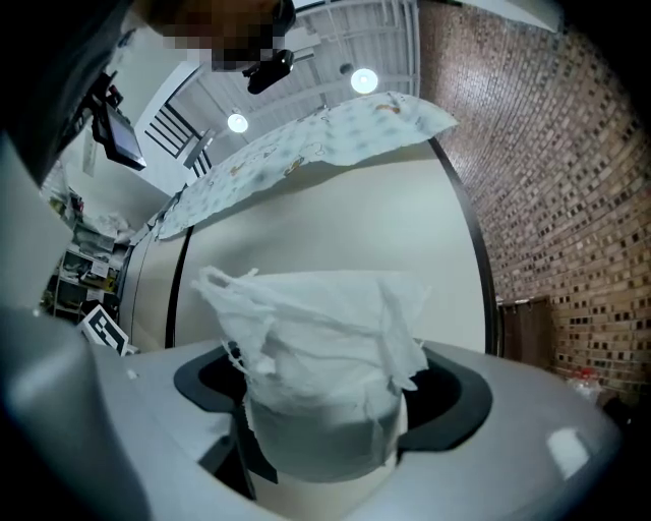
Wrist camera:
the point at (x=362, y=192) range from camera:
11 inches
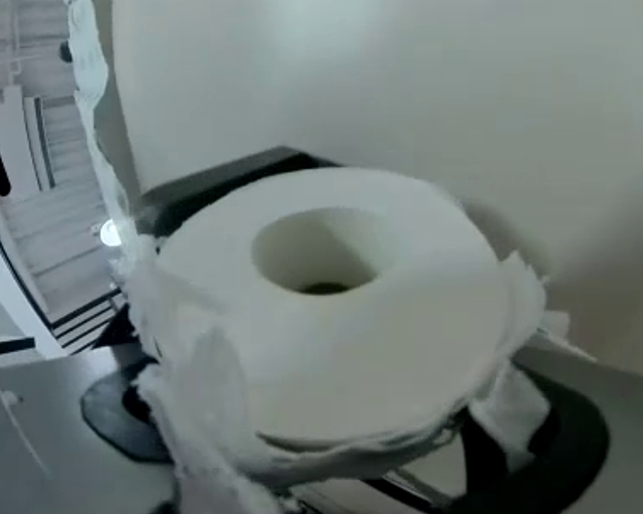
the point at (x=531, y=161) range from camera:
3 inches
